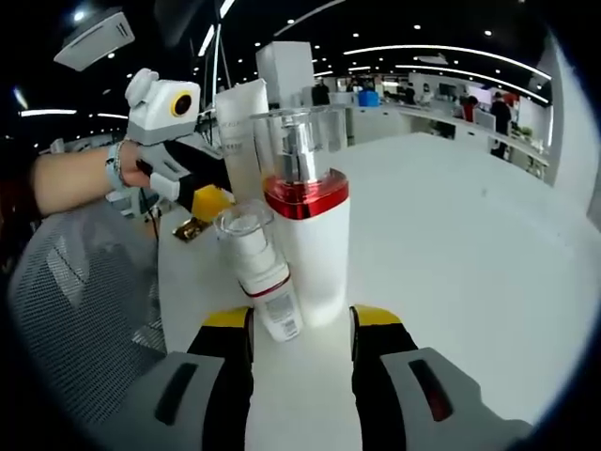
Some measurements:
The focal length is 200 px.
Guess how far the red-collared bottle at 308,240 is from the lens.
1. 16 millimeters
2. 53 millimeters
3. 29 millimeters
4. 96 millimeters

4

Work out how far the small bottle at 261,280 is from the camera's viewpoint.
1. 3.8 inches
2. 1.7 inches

1

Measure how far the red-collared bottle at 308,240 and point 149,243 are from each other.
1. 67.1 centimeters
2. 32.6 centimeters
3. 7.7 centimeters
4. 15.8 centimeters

2

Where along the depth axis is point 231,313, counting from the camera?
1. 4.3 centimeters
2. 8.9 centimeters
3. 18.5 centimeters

2

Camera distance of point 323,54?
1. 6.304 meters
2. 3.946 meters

2

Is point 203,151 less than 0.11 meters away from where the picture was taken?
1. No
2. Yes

1

